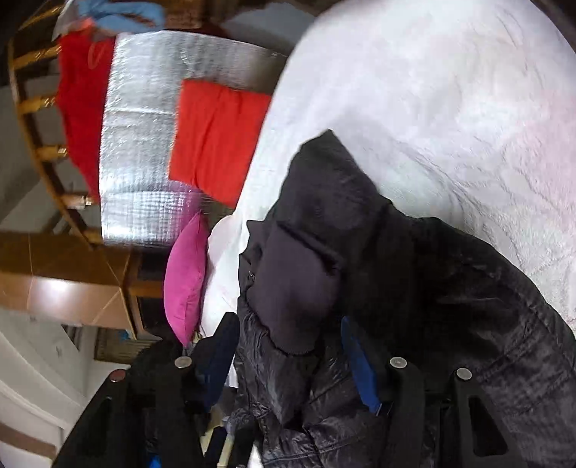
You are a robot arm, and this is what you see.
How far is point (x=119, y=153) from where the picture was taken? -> Its depth is about 70.7cm.
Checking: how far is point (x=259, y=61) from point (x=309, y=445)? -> Roughly 97.0cm.
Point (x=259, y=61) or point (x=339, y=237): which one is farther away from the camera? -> It would be point (x=259, y=61).
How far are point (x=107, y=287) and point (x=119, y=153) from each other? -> About 60.3cm.
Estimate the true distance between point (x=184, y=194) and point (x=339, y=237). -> The distance is about 93.0cm.
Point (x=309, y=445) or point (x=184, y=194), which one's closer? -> That would be point (x=309, y=445).
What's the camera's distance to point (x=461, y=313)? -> That's 9.8cm.
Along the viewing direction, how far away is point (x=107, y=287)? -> Its depth is about 83.1cm.
